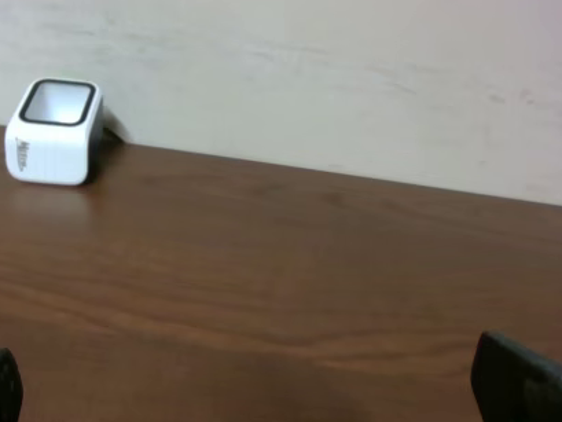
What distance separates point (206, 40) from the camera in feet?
1.683

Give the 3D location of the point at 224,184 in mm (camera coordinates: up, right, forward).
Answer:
(30, -66, 511)

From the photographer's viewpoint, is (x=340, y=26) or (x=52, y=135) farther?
(x=340, y=26)

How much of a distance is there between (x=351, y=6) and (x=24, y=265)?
0.414 metres

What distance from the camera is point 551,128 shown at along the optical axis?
550 millimetres

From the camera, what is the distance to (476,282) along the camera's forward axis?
425 mm

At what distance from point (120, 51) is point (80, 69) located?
2.34 inches

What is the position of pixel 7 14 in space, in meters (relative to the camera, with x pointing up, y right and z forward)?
(0.239, -0.332, 0.512)

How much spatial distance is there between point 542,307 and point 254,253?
0.834 feet

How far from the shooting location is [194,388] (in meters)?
0.274

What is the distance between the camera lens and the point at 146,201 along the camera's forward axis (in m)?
0.455

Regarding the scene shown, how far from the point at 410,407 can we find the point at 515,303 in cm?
17.4

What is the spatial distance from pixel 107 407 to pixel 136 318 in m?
0.075

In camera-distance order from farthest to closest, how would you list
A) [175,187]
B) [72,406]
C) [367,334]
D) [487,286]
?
[175,187] → [487,286] → [367,334] → [72,406]

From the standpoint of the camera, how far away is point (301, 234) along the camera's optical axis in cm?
44.7

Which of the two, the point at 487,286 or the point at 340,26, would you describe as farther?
the point at 340,26

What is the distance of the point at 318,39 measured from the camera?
1.662 ft

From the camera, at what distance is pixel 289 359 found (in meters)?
0.308

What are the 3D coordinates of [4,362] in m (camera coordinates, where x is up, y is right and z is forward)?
(-0.030, -0.056, 0.084)

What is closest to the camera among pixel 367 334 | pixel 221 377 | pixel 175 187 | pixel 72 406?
pixel 72 406

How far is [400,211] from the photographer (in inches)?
20.57

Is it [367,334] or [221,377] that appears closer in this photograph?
[221,377]

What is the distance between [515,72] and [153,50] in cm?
41.2
